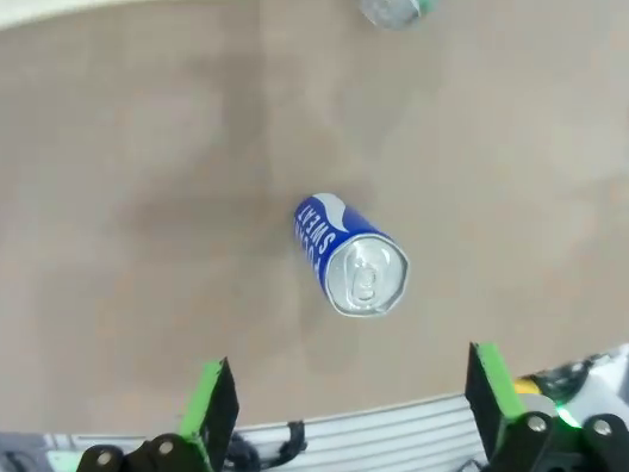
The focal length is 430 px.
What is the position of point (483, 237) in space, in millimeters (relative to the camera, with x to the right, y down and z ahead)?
(164, 1, 400)

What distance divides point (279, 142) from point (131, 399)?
28.1 cm

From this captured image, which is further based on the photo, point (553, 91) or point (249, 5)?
point (553, 91)

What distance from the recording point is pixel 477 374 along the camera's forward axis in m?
0.13

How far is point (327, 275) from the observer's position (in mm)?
236

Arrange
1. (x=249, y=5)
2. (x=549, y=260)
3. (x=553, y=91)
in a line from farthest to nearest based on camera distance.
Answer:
1. (x=549, y=260)
2. (x=553, y=91)
3. (x=249, y=5)

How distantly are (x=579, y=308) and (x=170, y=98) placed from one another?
498 millimetres

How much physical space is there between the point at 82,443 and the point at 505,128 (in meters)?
0.69

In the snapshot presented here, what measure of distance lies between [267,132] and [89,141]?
0.15 meters

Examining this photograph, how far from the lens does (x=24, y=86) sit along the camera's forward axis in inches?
11.26

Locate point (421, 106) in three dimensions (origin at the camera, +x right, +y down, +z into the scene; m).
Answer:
(0.092, -0.112, 0.355)

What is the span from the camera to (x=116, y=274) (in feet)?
1.12

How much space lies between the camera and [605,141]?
0.40m

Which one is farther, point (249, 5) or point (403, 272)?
point (249, 5)

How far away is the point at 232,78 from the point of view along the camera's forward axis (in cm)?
32.1

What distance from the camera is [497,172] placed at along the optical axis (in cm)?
38.5

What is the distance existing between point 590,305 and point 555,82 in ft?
0.90

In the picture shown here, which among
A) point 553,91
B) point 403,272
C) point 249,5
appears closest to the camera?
point 403,272

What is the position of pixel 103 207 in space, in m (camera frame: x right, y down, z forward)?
(-0.175, -0.024, 0.327)

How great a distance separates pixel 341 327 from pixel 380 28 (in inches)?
10.58

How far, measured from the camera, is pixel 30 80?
286mm

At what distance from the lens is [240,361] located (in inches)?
15.17

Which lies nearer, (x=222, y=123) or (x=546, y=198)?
(x=222, y=123)
